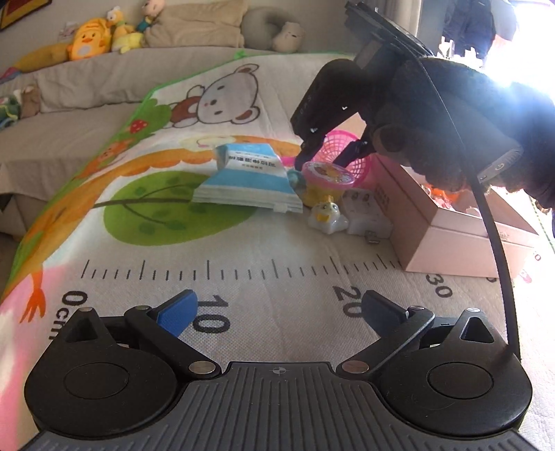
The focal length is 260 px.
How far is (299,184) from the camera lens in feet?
0.852

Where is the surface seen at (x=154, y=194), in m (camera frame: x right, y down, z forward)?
(-0.134, -0.038, 0.257)

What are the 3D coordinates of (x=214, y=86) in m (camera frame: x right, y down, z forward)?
(-0.173, -0.387, 0.618)

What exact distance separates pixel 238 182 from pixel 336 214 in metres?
0.094

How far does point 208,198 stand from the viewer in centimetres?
23.3

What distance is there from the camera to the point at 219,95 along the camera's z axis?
0.607m

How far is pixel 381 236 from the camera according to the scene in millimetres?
254

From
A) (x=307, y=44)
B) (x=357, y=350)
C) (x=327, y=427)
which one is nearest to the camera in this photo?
(x=327, y=427)

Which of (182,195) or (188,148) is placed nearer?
(182,195)

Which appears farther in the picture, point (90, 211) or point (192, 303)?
point (90, 211)

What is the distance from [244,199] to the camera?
0.777 feet

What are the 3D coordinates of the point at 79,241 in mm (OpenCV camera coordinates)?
(-177, 11, 181)

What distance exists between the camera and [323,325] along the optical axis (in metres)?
0.162

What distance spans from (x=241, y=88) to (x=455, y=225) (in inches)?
23.41

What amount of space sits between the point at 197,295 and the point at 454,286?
0.232m

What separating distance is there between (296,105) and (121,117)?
0.641m

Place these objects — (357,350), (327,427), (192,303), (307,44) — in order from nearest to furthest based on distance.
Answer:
(327,427) < (192,303) < (357,350) < (307,44)

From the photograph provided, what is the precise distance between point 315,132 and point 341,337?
0.175m

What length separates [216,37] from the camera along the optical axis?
35.74 inches

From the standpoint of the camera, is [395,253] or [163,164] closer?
[395,253]

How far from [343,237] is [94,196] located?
0.923 ft

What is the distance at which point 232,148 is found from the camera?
267 mm

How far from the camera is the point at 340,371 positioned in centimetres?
6.1
